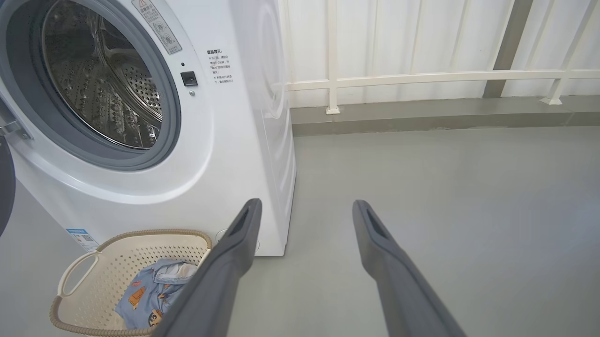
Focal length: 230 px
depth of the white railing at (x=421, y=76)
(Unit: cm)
105.7
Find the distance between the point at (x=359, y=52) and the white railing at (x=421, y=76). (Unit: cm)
31.5
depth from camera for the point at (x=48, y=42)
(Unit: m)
0.418
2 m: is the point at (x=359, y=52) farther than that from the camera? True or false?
False
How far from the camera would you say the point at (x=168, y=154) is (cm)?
45.4
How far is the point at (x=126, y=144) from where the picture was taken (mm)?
538
